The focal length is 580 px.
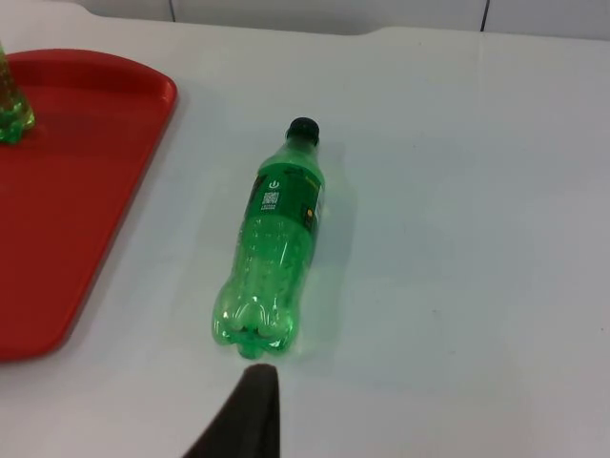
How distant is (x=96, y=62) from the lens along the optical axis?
2.112ft

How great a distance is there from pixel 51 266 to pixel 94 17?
0.422 meters

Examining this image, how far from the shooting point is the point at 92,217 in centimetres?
53.1

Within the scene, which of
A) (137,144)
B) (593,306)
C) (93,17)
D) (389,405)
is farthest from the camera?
(93,17)

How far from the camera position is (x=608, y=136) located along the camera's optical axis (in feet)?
1.950

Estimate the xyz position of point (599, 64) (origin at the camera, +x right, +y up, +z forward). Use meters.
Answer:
(0.343, 0.210, 0.679)

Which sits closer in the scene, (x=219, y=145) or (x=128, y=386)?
(x=128, y=386)

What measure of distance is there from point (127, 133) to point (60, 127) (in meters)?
0.073

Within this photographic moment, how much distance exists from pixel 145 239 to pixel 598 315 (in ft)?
1.243

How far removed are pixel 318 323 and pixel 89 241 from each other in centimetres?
21.8

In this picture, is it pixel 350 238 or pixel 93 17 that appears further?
pixel 93 17

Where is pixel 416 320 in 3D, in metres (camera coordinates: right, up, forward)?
(0.088, -0.059, 0.457)

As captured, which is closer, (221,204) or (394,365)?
(394,365)

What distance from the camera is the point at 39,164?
1.900ft

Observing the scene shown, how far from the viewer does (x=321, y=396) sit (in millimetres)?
417

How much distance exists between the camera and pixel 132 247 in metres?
0.511

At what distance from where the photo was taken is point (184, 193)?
0.553 meters

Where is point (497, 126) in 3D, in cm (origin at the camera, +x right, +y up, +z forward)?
(20.1, 12.4, 60.9)

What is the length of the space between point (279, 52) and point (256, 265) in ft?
1.218

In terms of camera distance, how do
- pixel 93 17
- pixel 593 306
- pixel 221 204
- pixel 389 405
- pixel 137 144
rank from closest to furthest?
pixel 389 405 → pixel 593 306 → pixel 221 204 → pixel 137 144 → pixel 93 17

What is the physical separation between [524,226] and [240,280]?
0.858 feet

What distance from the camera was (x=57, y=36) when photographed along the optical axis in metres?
0.737

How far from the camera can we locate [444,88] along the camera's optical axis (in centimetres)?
65.4
